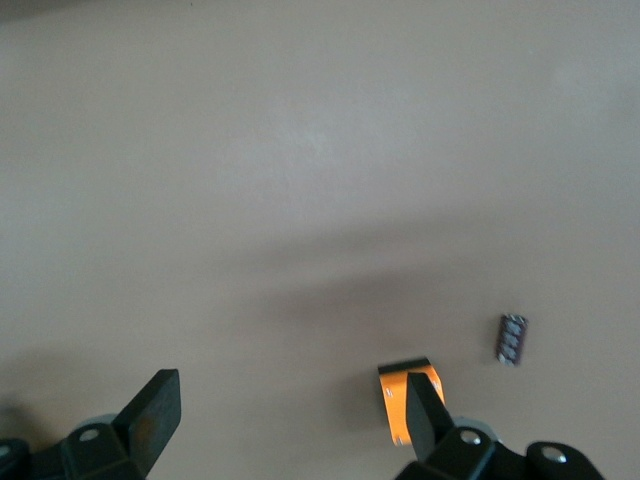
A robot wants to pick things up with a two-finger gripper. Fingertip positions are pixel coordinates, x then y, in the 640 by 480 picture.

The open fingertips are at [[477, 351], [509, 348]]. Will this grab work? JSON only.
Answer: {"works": false, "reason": "finger_hits_object"}

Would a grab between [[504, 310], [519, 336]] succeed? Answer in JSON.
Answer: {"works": false, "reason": "finger_hits_object"}

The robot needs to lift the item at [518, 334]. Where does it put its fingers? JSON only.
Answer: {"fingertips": [[486, 338], [533, 333]]}

